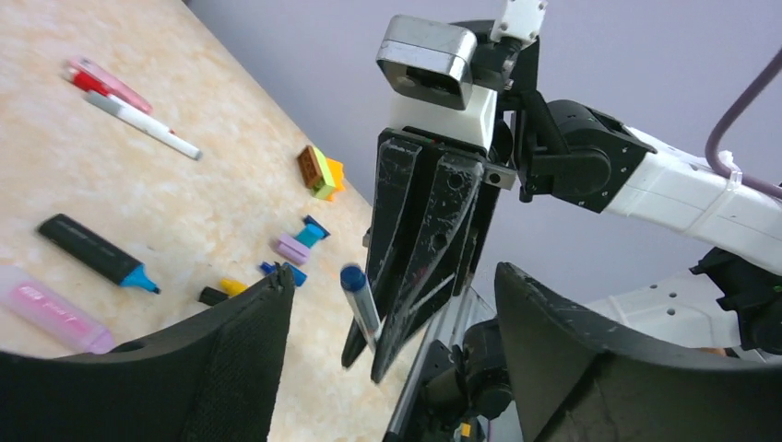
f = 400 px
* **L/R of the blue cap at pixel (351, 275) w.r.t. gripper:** Left
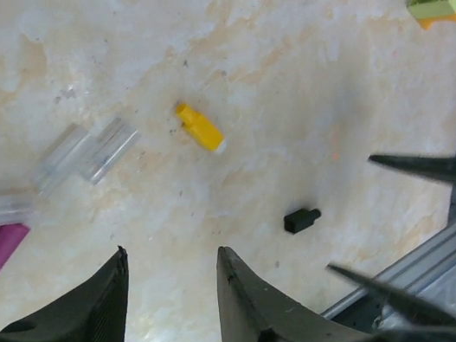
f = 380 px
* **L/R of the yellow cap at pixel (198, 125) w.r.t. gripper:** Right
